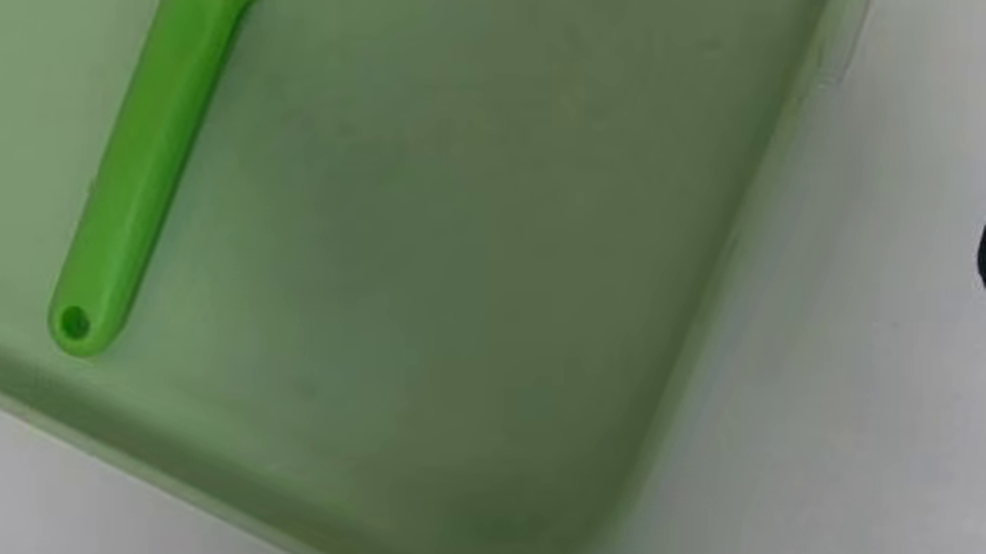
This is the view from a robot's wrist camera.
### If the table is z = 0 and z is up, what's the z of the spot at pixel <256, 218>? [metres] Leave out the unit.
0.000

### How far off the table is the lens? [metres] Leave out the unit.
0.235

